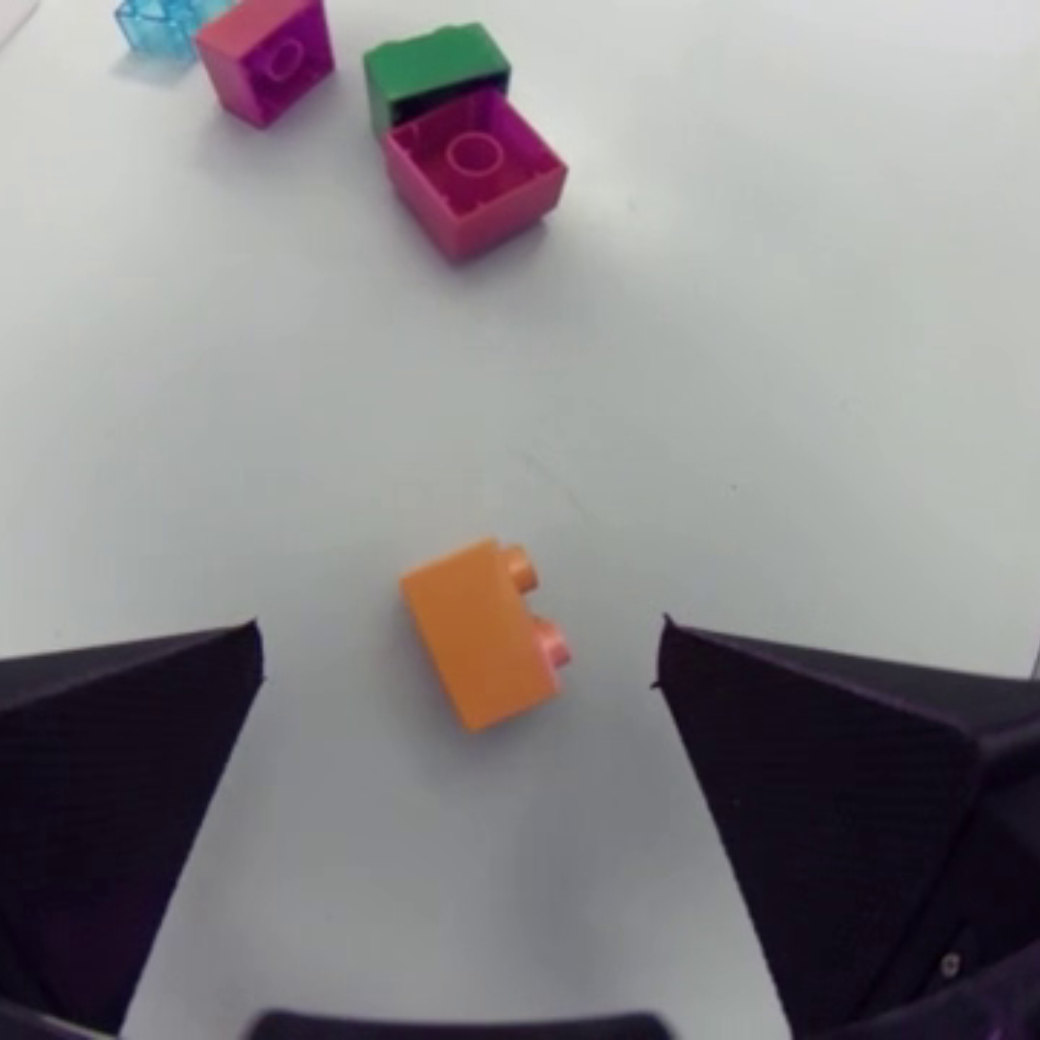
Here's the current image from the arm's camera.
What is the real-world size of the orange brick at its longest?
1.3in
Depth to the orange brick, please.
4.5in
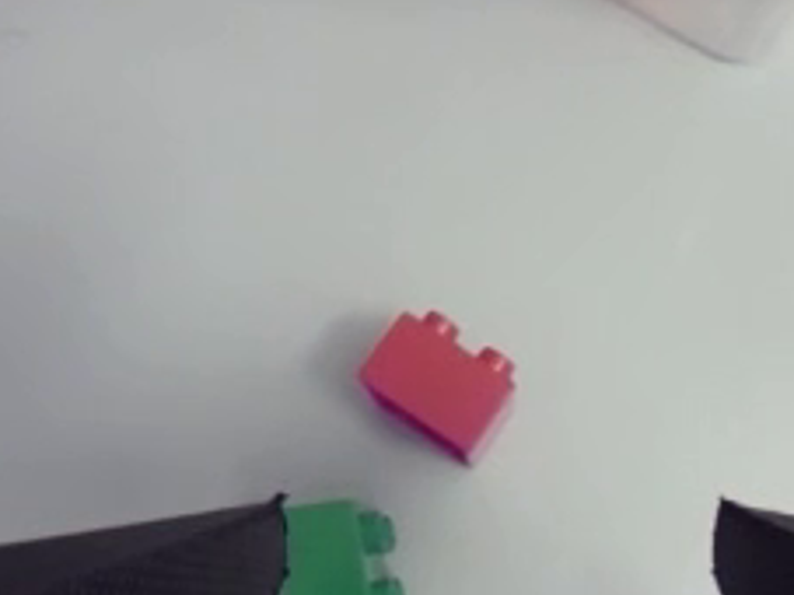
What is the real-world size of the red brick located at x=435, y=379 at its longest?
1.3in
Depth to the red brick located at x=435, y=379, please.
7.1in
